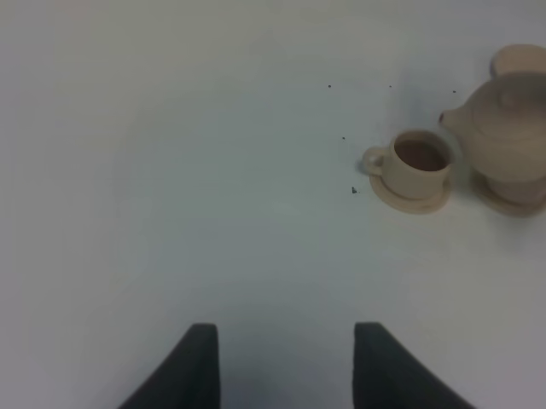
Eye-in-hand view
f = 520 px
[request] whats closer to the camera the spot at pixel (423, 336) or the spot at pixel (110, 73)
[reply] spot at pixel (423, 336)
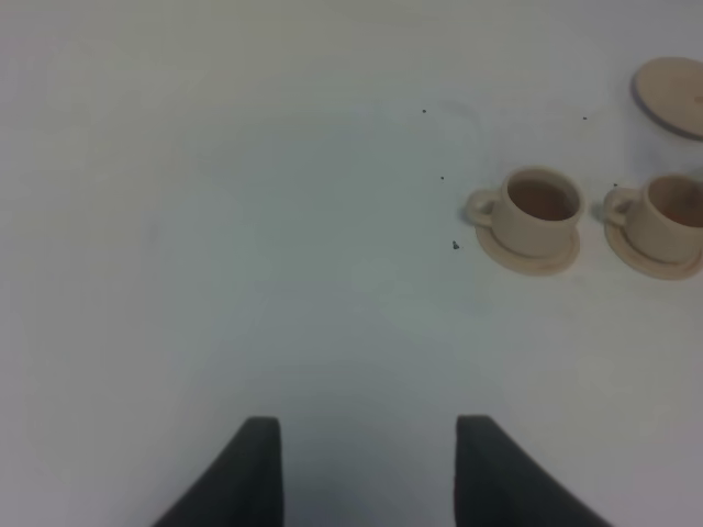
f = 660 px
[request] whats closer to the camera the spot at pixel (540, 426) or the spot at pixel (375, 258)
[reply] spot at pixel (540, 426)
